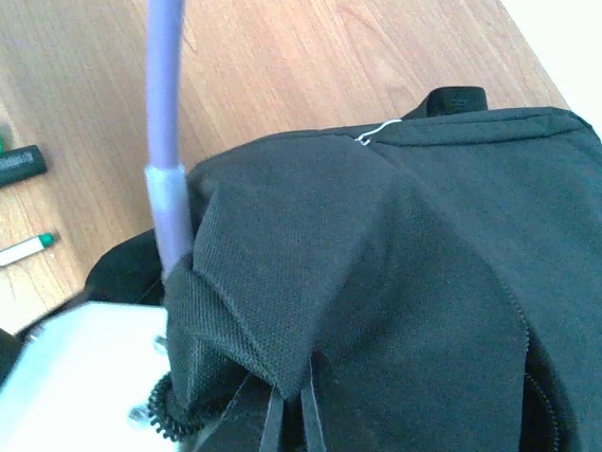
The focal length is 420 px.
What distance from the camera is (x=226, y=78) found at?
1.249ft

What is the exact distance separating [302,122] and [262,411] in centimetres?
34.5

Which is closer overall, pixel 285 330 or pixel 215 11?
pixel 285 330

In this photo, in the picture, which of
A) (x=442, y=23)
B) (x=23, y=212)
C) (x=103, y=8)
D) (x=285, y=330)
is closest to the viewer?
(x=285, y=330)

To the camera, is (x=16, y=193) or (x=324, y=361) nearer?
(x=324, y=361)

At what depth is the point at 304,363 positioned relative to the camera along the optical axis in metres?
0.082

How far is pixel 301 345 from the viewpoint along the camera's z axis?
8.5 centimetres

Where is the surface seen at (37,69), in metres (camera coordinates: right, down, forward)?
(-0.222, -0.132, 0.339)

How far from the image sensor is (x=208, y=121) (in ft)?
1.196

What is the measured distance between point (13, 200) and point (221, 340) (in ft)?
1.002

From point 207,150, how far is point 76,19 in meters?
0.169

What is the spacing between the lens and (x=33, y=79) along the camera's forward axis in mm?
335

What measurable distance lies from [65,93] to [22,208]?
0.339 feet

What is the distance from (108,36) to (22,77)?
80mm

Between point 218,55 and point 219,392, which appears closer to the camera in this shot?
point 219,392

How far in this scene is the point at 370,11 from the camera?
0.447 m

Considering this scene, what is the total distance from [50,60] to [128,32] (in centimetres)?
7.2

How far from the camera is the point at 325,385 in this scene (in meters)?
0.074

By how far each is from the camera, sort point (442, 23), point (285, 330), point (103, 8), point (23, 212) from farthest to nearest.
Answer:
point (442, 23) → point (103, 8) → point (23, 212) → point (285, 330)

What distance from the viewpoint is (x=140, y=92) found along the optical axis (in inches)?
14.01

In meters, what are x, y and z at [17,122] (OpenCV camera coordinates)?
(-0.228, -0.083, 0.323)

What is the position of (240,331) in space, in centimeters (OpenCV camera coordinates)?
(-1.2, 2.2, 8.4)

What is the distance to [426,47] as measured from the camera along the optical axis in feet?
1.481
